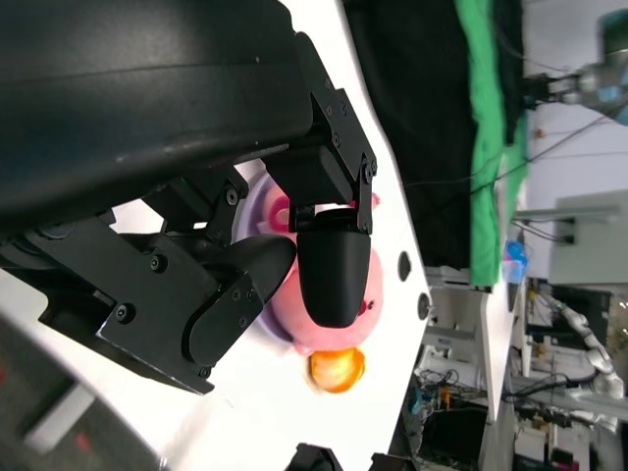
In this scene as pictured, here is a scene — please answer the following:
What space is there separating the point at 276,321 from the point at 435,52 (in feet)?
2.314

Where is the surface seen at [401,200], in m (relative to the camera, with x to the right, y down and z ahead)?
(0.156, -0.066, 0.735)

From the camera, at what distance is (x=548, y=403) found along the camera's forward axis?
99.19 inches

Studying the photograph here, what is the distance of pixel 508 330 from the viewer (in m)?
1.609

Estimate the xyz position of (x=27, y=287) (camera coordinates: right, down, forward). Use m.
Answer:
(-0.170, 0.031, 0.225)

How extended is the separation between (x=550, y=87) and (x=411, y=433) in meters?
1.294

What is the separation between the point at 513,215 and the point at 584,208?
0.737 ft

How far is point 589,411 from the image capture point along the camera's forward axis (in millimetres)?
2359

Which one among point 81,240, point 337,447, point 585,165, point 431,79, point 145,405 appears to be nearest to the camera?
point 81,240

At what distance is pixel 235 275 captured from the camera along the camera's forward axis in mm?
108

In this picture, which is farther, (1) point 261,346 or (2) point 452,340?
(2) point 452,340

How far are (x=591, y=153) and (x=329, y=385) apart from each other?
6.239 feet

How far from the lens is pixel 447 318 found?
10.517ft

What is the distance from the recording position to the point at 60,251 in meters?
0.068

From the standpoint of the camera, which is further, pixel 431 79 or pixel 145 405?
pixel 431 79

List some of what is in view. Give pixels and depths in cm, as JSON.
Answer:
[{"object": "doll", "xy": [329, 340], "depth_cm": 38.8}]

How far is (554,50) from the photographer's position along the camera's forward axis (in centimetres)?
134.0

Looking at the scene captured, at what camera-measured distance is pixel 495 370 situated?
1373 mm
